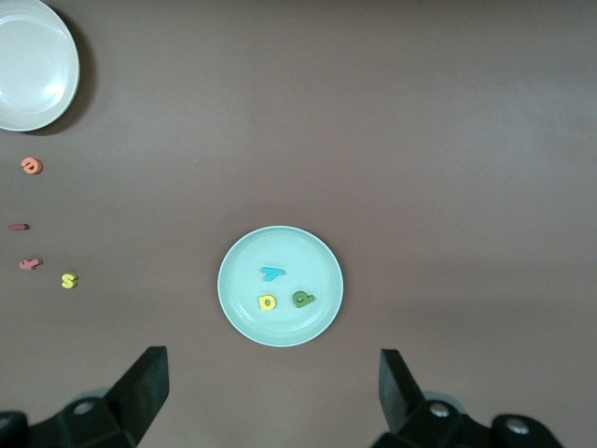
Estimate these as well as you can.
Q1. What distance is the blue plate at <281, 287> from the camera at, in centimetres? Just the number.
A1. 59

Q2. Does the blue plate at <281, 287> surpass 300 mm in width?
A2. no

